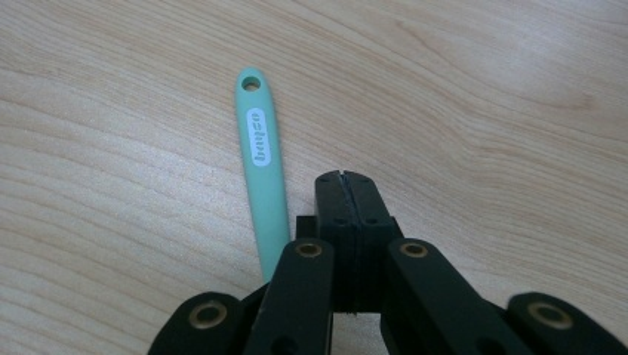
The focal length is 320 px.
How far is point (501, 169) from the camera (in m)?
0.135
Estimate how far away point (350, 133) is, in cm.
13.4
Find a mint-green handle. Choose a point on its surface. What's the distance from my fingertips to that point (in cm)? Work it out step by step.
Where the fingertips would meet: pixel (338, 202), depth ≈ 11.2 cm
Mint-green handle: pixel (264, 170), depth ≈ 11.8 cm
Forward = object depth - fingertip depth = 11.8 - 11.2 = 0.6 cm
Right of the fingertips ≈ -2.7 cm
Down from the fingertips ≈ -1.1 cm
Total distance = √(forward² + right² + down²) = √(0.6² + (-2.7)² + (-1.1)²) = 3.0 cm
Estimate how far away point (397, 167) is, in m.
0.131
